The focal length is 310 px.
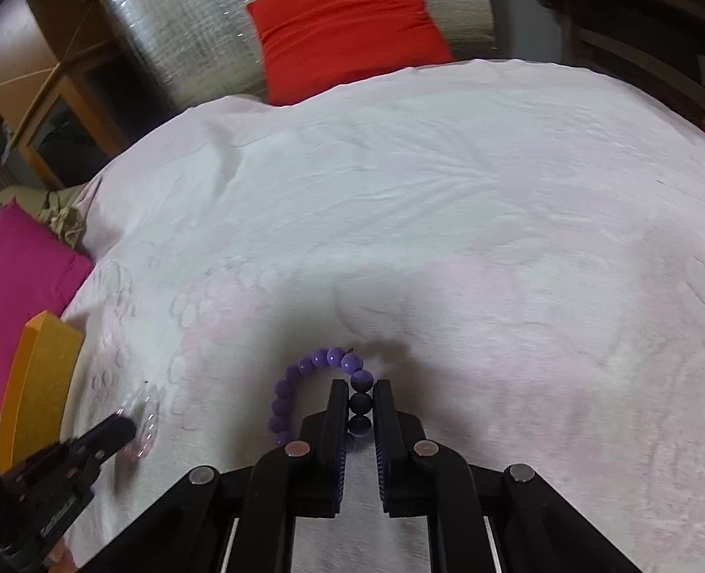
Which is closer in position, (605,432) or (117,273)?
(605,432)

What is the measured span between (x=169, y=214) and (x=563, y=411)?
1.493 feet

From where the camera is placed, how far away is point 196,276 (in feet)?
0.78

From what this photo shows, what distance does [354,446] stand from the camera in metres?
0.12

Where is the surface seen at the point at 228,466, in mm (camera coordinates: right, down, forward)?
(-67, 95, 137)

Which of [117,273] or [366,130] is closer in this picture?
[366,130]

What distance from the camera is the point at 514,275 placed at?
146 millimetres

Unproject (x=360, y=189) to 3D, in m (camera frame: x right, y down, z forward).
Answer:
(0.006, -0.073, 0.227)

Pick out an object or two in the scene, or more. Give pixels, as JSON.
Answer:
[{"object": "purple bead bracelet", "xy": [318, 388]}]

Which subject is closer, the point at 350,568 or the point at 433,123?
the point at 350,568

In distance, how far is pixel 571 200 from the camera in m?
0.16

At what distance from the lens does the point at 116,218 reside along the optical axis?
46.2cm

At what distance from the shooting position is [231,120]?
0.43m

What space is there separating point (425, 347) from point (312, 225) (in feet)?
0.40

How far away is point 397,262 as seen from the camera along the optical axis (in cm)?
17.2

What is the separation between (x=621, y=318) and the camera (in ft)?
0.38

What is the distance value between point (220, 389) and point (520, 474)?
16.3cm

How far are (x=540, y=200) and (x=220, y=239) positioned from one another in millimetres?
253
